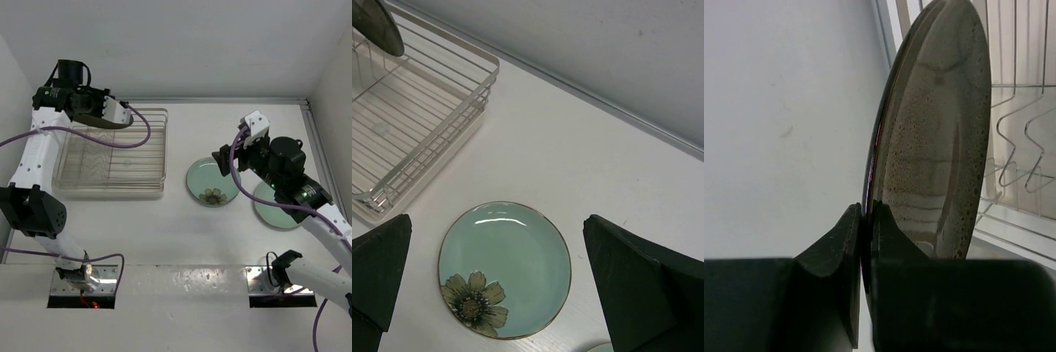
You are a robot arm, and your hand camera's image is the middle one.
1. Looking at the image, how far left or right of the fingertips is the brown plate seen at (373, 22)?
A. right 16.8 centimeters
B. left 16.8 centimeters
B
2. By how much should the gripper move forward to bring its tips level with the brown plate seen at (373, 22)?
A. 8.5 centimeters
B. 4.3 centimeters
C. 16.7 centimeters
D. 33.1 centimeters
D
